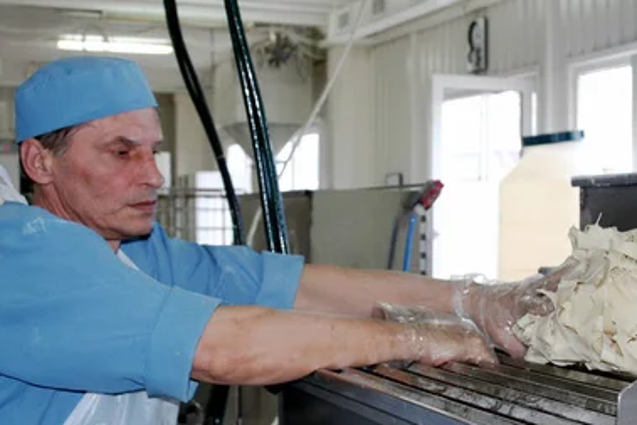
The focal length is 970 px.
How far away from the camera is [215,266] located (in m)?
1.69

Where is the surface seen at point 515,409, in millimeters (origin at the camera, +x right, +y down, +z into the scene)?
(206, 206, 1011)

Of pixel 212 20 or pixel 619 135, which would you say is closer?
pixel 619 135

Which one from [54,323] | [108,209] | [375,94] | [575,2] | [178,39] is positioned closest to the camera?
[54,323]

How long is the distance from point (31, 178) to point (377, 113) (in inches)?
232

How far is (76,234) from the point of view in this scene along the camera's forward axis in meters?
1.28

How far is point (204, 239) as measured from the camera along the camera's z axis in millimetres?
7580

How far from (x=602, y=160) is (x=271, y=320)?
12.7 ft

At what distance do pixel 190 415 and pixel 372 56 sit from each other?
5149mm

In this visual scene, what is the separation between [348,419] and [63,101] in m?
0.62

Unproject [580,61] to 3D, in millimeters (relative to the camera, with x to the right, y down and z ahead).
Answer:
(1326, -766, 4865)

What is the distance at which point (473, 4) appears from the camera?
5.85 m

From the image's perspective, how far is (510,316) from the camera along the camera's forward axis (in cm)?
152

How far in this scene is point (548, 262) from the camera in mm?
4079

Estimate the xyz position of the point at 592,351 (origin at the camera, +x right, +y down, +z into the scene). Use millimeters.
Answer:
(344, 175, 1207)

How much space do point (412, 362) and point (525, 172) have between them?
9.91 ft

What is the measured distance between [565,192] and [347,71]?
352 cm

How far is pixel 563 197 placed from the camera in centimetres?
405

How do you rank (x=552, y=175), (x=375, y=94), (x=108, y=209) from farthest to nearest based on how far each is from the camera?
(x=375, y=94)
(x=552, y=175)
(x=108, y=209)

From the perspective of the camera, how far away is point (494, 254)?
5.17m

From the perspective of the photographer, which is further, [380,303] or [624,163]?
[624,163]

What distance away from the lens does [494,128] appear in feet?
18.9

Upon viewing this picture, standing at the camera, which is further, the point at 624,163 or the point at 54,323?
the point at 624,163
